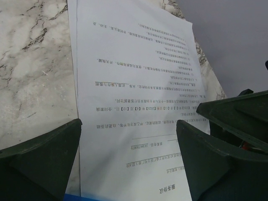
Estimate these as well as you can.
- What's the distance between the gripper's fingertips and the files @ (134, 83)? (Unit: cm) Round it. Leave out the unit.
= 7
